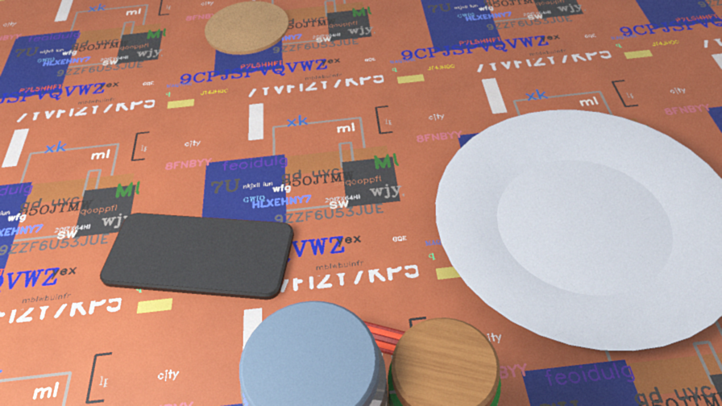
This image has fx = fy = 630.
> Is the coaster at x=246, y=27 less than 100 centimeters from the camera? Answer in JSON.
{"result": true}
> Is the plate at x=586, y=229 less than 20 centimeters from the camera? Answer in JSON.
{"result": false}
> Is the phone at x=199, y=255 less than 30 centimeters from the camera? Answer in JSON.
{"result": false}
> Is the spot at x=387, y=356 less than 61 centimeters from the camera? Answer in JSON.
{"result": true}
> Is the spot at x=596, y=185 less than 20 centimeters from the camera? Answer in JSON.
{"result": false}
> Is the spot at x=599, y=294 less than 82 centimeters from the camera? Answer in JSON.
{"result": true}
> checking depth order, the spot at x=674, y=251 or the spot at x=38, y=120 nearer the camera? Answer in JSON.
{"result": "spot at x=674, y=251"}
